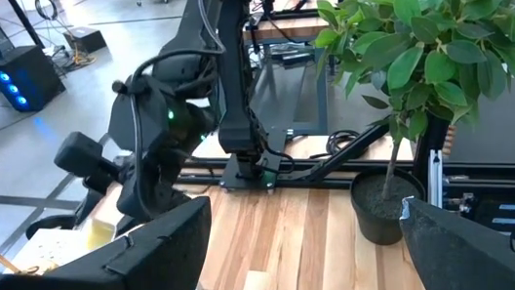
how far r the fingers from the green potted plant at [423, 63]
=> around 27.5 centimetres
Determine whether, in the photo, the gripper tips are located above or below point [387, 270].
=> above
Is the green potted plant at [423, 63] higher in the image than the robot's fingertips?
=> yes
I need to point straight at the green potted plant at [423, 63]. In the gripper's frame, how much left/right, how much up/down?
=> right: 13.5 centimetres; up: 4.1 centimetres
